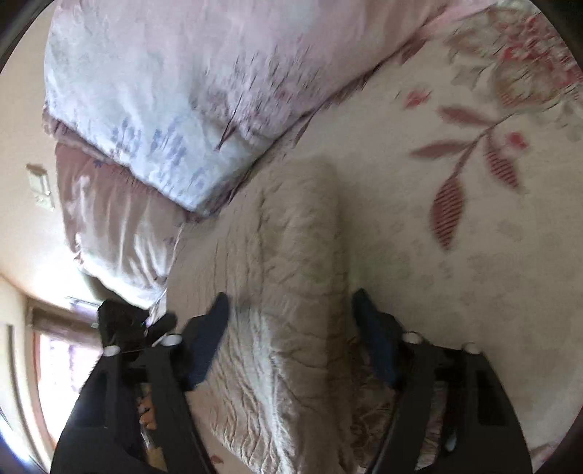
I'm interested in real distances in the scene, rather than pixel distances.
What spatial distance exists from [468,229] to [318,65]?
15.2 cm

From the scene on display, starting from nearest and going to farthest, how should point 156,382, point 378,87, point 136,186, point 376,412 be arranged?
point 156,382 → point 376,412 → point 378,87 → point 136,186

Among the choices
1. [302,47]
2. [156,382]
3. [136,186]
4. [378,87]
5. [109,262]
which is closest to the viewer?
[156,382]

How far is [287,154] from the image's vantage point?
211mm

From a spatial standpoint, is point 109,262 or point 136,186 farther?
point 109,262

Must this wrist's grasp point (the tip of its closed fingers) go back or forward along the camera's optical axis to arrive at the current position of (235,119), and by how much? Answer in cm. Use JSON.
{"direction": "forward", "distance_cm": 5.2}

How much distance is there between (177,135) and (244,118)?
70 mm

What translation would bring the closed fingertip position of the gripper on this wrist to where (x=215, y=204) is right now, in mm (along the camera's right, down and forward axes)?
(-103, -81, 160)

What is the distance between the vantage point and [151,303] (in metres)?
0.548

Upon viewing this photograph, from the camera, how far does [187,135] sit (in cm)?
18.8

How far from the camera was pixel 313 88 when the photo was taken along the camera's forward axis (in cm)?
15.6

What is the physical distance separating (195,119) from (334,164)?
13.2cm

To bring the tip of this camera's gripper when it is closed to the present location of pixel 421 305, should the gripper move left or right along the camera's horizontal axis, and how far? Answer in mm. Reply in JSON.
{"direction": "right", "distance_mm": 61}

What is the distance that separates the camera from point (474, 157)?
0.264 ft

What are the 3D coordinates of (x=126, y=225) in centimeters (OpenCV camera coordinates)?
(-27.7, -1.9, 30.6)

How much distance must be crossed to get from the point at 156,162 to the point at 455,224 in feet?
0.940

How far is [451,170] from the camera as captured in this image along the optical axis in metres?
0.091

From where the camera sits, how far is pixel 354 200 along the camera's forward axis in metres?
0.139

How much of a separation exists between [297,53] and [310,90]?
0.039 meters

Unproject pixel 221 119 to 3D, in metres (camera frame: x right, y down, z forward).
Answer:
(-0.064, -0.108, 0.179)

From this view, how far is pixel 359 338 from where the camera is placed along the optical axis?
11.1 centimetres

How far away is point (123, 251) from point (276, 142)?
0.340m

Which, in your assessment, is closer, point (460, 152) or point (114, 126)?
point (460, 152)

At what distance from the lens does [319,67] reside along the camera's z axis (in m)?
0.136

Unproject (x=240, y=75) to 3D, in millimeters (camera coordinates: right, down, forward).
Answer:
(-40, -127, 139)

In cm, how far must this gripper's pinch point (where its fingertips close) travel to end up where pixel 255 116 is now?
15.8
